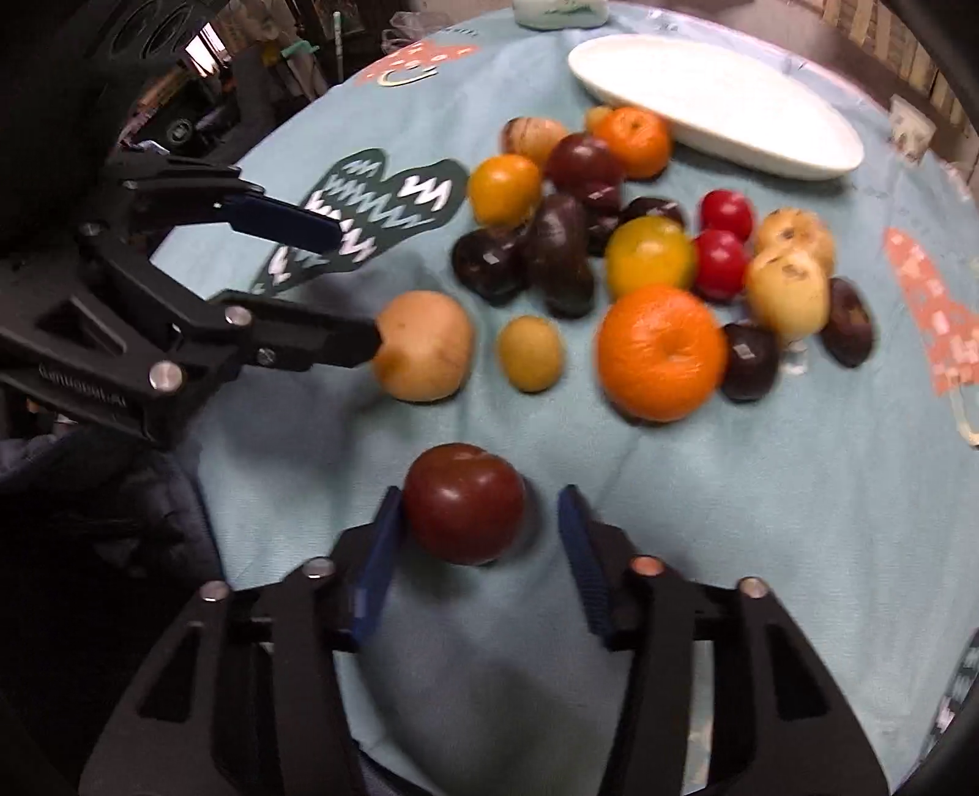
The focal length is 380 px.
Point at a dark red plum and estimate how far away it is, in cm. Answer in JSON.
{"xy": [464, 501], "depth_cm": 10.2}
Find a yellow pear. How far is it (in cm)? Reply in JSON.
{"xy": [785, 294], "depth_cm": 10.6}
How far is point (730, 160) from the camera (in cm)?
15.8
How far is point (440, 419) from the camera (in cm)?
14.5
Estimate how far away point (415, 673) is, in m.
0.11
